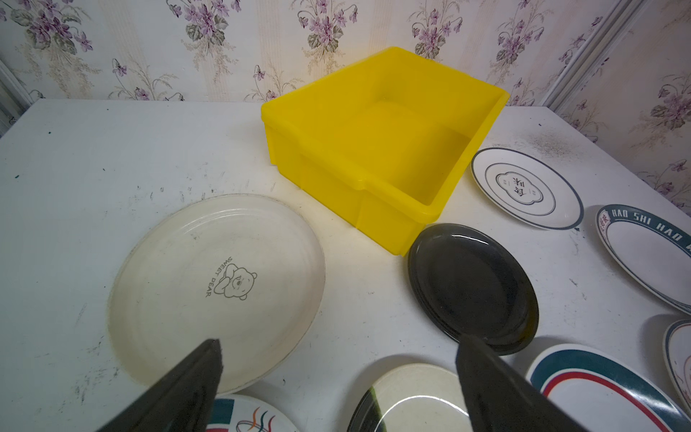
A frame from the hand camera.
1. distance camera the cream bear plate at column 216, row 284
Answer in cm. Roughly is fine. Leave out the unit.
26
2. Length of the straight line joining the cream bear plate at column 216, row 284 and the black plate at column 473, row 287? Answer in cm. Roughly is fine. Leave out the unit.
30
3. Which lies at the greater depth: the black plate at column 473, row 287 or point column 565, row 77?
point column 565, row 77
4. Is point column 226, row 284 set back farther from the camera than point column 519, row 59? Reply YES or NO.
NO.
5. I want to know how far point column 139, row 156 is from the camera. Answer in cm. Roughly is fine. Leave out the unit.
36
